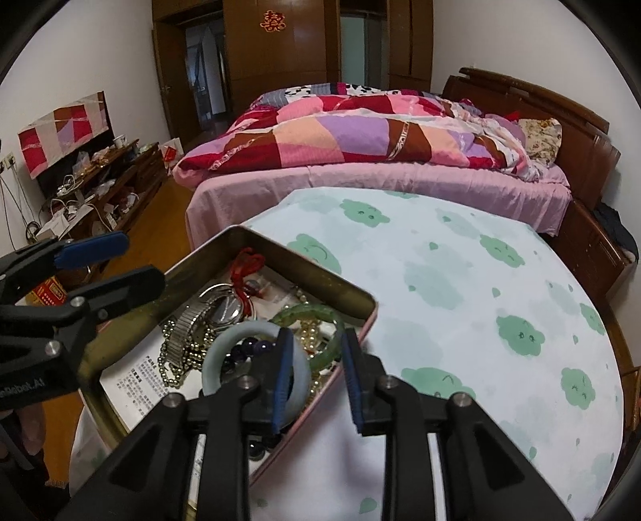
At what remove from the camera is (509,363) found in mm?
157

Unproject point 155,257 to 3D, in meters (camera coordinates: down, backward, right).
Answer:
(-0.096, -1.206, -0.908)

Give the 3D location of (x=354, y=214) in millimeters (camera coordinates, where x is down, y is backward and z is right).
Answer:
(-74, -296, 51)

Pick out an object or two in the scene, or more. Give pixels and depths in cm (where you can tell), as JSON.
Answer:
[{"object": "bench", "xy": [461, 281], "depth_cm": 22.3}, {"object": "bed", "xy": [381, 176], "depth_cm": 74.6}, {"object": "green bangle", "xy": [317, 315]}, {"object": "pale jade bangle", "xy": [224, 353]}]

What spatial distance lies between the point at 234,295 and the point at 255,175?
0.632 meters

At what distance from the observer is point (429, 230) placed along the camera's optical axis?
27.5 cm

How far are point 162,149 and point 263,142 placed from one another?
7.240 feet

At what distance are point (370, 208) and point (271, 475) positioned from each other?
304 mm

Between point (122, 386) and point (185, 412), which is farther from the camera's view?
point (122, 386)

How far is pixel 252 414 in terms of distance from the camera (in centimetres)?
6.4

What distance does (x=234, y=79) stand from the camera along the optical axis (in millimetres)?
2210

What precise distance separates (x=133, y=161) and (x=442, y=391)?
85.28 inches

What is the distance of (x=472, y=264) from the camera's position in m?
0.236

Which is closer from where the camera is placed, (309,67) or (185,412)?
(185,412)

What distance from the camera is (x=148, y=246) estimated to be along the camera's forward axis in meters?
1.279

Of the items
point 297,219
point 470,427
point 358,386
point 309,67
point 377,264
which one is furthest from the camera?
point 309,67

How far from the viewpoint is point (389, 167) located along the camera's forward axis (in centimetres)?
75.5

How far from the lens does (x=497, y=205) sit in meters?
0.796
